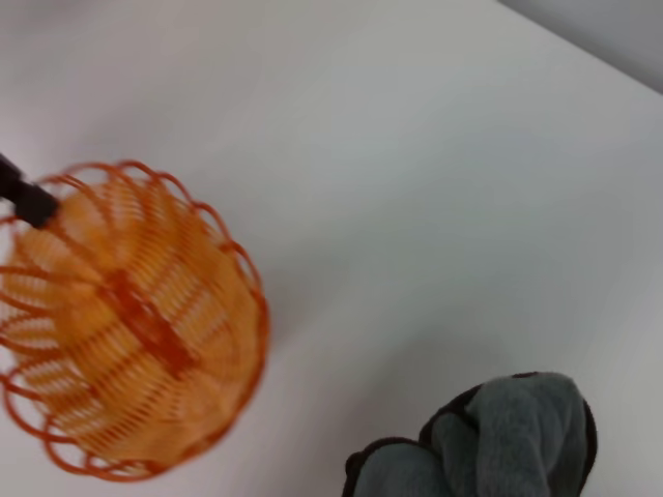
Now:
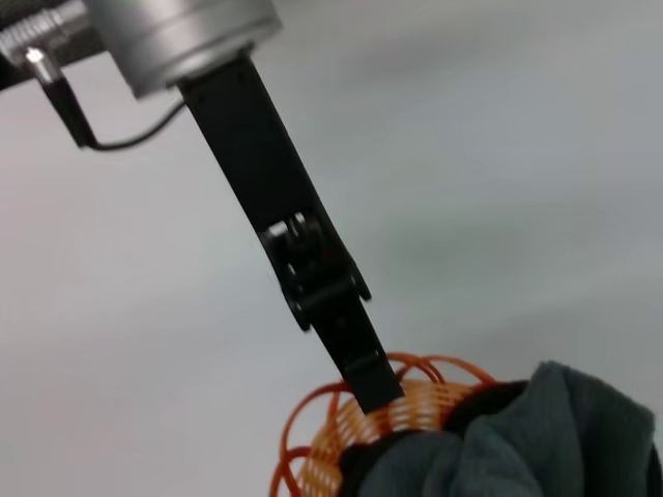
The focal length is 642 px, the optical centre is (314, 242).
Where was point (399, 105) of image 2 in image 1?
[82, 29]
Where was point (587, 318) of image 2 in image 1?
[270, 142]
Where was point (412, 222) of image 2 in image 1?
[120, 119]
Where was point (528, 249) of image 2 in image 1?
[214, 107]
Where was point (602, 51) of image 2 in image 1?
out of view
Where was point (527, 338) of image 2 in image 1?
[230, 173]
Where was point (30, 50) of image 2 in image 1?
out of view
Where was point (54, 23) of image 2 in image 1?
out of view
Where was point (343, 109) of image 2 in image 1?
[36, 48]
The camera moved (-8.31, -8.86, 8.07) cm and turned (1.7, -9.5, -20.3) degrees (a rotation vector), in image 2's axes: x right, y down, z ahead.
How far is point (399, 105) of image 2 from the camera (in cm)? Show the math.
Match in image 1: (82, 29)
Lens distortion: small
With the camera's turn undone = (82, 29) rotated by (-1.7, 9.5, 20.3) degrees = (276, 11)
Disparity in x = 276 - 399 = -123 px
Pixels from centre = 276 - 314 = -38 px
Depth = (focal length * move right - pixels from centre * move ahead) / disparity = (642 * (-8.31) - (-38) * 8.07) / (-123) = (-5335.02 - (-306.66)) / (-123) = -5028.36 / (-123) = 40.9 cm
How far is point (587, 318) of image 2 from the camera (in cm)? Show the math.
Match in image 1: (270, 142)
Lens distortion: small
With the camera's turn undone = (270, 142) rotated by (-1.7, 9.5, 20.3) degrees = (409, 170)
Disparity in x = 409 - 587 = -178 px
Pixels from centre = 409 - 314 = 95 px
Depth = (focal length * move right - pixels from centre * move ahead) / disparity = (642 * (-8.31) - 95 * 8.07) / (-178) = (-5335.02 - 766.65) / (-178) = -6101.67 / (-178) = 34.3 cm
